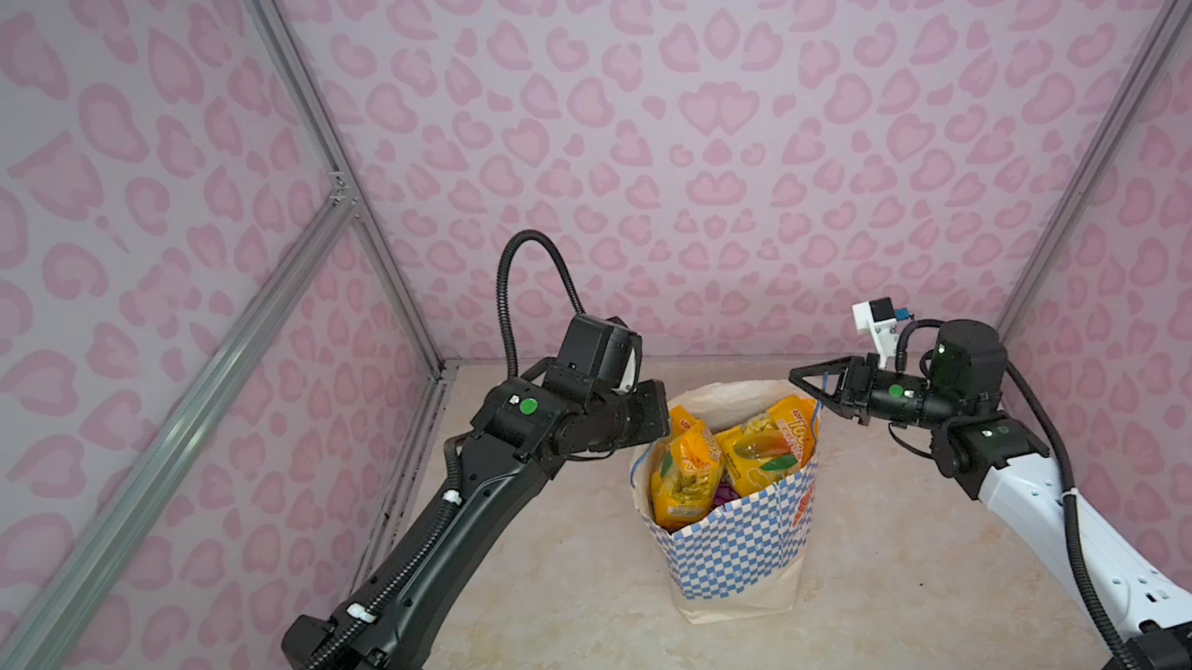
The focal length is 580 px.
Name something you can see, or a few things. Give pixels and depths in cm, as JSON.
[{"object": "aluminium frame strut diagonal", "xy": [261, 301], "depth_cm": 75.0}]
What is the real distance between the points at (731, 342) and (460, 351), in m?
0.581
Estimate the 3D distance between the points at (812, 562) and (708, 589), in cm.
24.2
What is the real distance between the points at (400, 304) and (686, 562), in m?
0.766
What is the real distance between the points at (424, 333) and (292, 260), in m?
0.374
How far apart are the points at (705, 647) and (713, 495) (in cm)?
23.6
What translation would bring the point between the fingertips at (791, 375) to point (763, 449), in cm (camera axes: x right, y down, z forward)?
-1.8, 10.0, 12.2
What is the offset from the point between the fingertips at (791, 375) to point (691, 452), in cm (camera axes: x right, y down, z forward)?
-12.3, 9.8, 3.2
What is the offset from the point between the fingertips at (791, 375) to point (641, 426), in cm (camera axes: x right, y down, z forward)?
-17.9, 6.1, -7.9
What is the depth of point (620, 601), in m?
0.903
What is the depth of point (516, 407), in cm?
48.7
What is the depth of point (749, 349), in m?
1.253
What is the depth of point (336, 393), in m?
0.940
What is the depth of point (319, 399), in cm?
90.1
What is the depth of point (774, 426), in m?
0.861
